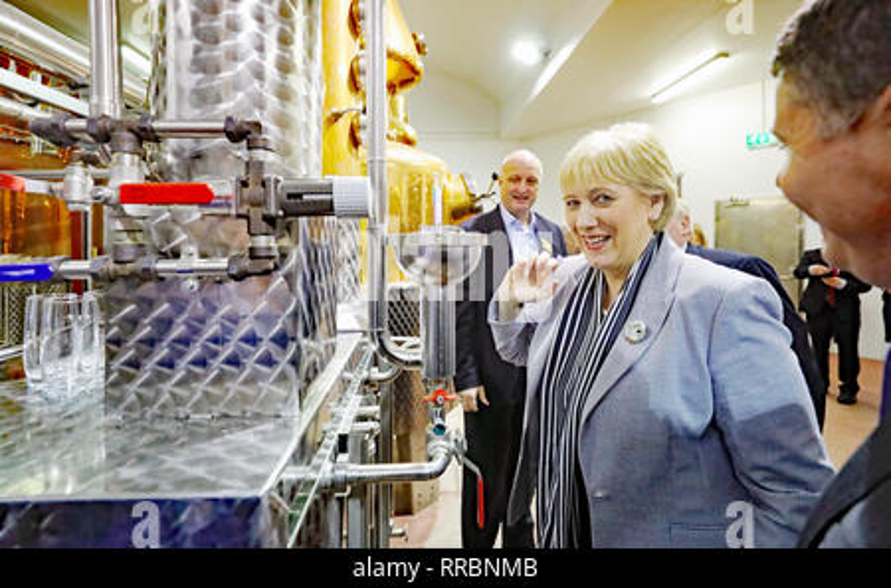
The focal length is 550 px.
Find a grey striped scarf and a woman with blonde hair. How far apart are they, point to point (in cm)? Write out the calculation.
Grey striped scarf: at (573, 392), depth ~ 105.0 cm
Woman with blonde hair: at (652, 377), depth ~ 93.9 cm
Difference in the image plane ~ 11.9 cm
Depth difference = 105.0 - 93.9 = 11.1 cm
Distance = sqrt(difference in the image plane**2 + depth difference**2) = sqrt(11.9**2 + 11.1**2) = 16.3 cm
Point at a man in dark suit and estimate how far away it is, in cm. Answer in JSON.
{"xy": [484, 361], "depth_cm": 184.3}
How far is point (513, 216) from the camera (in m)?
1.996
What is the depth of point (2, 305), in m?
1.422
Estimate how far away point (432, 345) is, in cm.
88.2
